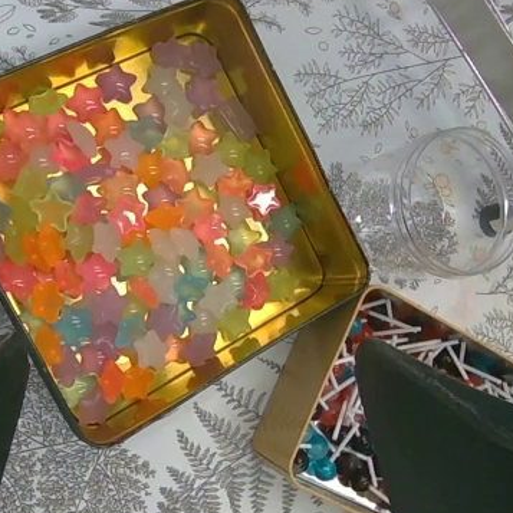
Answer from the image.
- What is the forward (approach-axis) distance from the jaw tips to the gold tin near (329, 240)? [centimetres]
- 14 centimetres
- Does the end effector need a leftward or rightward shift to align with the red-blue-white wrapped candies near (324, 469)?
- right
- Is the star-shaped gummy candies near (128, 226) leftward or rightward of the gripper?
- left
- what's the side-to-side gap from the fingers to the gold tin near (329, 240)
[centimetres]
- right 8 centimetres
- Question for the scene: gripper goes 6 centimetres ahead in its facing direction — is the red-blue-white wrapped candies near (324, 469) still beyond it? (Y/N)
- N
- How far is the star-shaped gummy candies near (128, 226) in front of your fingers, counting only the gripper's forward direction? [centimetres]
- 13 centimetres
